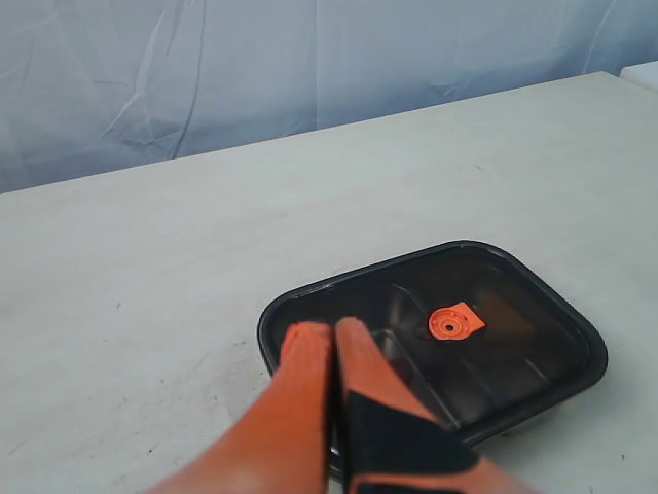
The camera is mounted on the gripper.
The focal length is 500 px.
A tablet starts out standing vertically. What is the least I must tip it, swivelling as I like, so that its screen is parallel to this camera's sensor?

40 degrees

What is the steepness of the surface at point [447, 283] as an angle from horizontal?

56 degrees

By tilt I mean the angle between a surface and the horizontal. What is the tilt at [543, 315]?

75 degrees

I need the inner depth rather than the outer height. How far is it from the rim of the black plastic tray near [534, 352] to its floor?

2.1 inches

